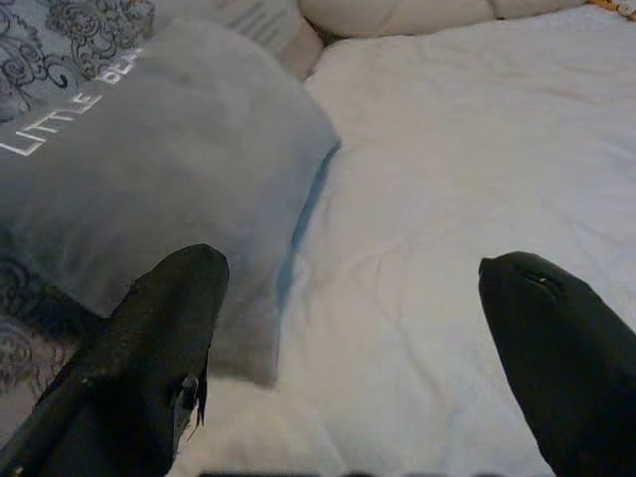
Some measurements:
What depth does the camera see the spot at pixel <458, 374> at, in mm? 301
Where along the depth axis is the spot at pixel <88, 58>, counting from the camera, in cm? 38.4
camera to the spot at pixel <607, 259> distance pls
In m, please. 0.367
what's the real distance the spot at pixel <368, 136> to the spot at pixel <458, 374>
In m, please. 0.422
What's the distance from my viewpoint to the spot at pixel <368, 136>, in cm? 63.2
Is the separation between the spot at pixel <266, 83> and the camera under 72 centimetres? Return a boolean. true
